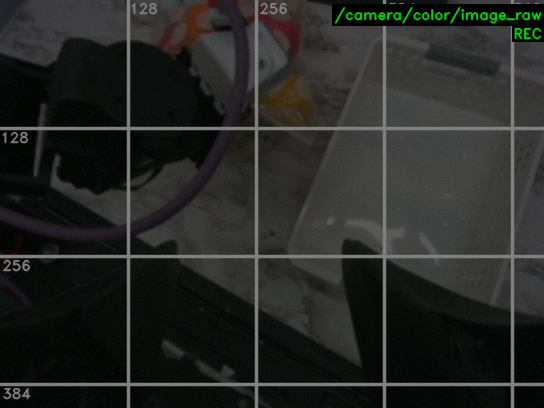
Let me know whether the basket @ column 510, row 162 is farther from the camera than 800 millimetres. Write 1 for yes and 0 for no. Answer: 0
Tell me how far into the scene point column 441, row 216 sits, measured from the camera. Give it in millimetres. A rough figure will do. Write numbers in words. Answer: four hundred nineteen millimetres
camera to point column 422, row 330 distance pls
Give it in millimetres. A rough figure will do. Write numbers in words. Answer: seventy-one millimetres
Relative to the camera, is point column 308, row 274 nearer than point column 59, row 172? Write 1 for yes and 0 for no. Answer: 0
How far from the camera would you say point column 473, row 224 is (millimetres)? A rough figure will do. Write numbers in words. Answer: four hundred eleven millimetres
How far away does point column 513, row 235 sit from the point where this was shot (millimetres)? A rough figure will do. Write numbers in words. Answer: three hundred twenty-nine millimetres
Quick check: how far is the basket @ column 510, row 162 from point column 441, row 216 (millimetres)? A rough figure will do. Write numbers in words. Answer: ninety-eight millimetres
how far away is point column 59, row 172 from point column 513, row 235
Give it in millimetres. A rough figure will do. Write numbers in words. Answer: four hundred six millimetres
